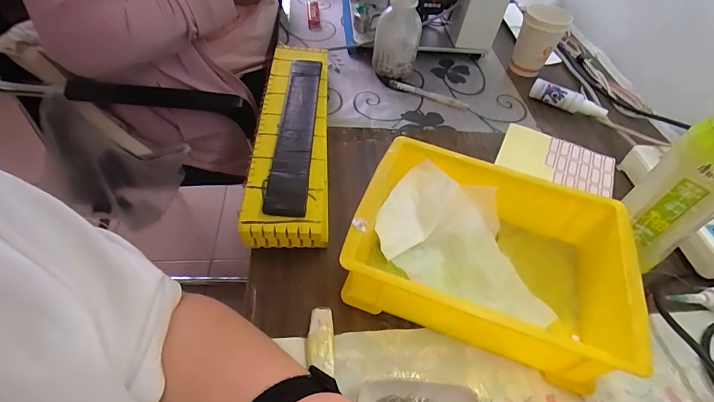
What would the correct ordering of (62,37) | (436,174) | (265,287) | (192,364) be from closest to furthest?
(192,364) → (265,287) → (436,174) → (62,37)

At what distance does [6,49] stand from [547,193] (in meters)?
0.796

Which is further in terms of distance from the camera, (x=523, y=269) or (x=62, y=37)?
(x=62, y=37)

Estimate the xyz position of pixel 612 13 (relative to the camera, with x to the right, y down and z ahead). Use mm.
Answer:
(517, -378, 766)

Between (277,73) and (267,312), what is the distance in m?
0.346

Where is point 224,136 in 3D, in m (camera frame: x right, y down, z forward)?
(-0.247, -0.121, 0.709)

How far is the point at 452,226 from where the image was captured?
1.317 feet

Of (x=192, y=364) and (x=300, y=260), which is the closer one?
(x=192, y=364)

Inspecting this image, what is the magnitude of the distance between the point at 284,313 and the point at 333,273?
0.208 ft

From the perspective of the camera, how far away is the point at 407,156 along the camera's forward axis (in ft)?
1.324

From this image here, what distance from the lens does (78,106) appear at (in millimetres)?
653

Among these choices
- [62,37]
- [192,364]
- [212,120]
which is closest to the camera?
[192,364]

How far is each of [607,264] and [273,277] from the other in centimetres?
32.1

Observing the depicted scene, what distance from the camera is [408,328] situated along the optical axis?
1.167 feet

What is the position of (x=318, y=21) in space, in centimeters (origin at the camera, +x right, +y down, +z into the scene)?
(-7.4, -34.9, 73.7)

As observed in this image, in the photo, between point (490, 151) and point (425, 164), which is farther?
point (490, 151)

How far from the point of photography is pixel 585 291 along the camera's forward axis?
0.364 m

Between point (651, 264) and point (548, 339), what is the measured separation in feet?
0.600

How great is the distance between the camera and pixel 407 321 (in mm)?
357

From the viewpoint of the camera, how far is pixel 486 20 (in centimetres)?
63.4

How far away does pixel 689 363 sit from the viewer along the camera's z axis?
0.349 meters

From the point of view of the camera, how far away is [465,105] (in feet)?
1.888

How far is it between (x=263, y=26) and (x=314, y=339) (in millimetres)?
638
